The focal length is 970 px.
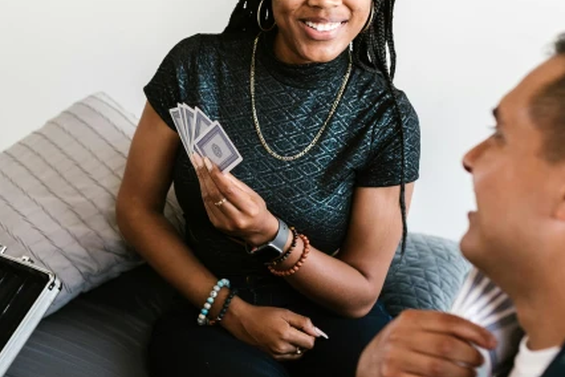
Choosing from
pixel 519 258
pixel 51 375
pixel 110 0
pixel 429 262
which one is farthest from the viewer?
pixel 110 0

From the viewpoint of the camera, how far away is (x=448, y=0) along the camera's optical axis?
248 cm

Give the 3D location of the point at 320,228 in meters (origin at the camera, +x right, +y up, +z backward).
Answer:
(0.08, -0.08, -2.01)

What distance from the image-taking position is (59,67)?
9.88 ft

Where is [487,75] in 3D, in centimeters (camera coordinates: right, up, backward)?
(52, 29, -248)

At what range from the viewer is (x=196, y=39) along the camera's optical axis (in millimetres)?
2087

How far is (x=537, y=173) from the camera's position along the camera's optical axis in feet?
3.60

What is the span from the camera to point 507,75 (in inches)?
97.0

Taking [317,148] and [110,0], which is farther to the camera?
[110,0]

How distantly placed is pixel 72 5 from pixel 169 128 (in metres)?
1.09

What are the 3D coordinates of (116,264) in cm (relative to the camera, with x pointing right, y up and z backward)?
(-40, -18, -230)

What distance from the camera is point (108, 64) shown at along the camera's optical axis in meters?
2.92

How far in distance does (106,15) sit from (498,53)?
117 centimetres

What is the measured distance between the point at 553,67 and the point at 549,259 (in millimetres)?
229

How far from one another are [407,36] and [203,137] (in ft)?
2.84

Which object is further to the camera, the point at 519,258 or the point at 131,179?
the point at 131,179

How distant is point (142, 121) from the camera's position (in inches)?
81.7

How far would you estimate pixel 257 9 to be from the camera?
6.94ft

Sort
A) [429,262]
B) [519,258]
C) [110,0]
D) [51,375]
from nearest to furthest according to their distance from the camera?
[519,258]
[51,375]
[429,262]
[110,0]

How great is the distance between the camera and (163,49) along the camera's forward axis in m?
2.83

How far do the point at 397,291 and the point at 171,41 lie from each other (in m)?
1.06

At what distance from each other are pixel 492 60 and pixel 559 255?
4.83ft
